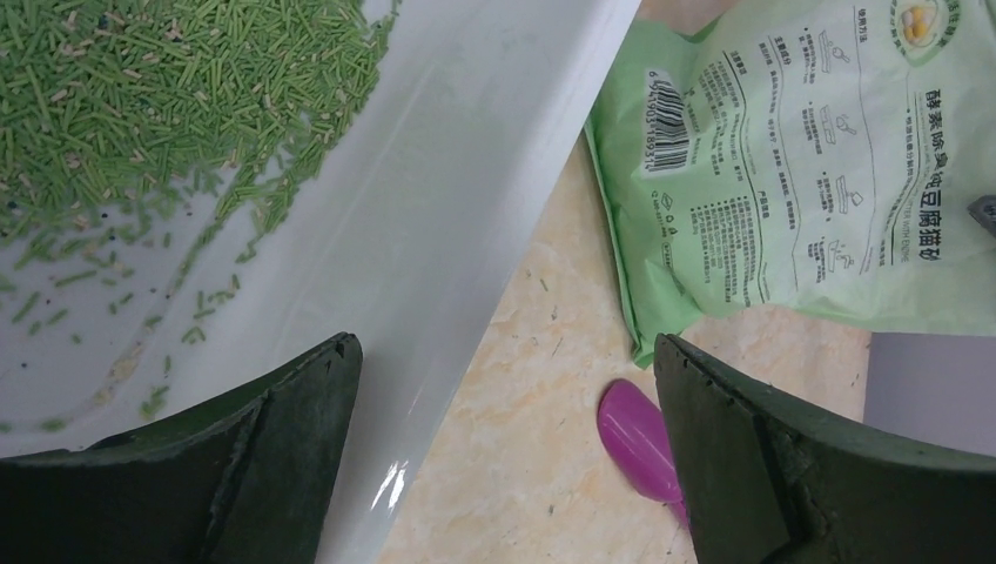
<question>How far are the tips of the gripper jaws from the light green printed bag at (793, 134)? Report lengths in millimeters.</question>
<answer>282 millimeters</answer>
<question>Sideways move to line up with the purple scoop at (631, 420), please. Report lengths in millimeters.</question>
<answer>right 95 millimeters</answer>
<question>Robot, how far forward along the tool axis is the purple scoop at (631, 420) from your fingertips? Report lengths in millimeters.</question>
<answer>89 millimeters</answer>
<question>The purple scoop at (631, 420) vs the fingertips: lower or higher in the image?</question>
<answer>lower</answer>
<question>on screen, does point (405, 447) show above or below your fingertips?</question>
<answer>below</answer>
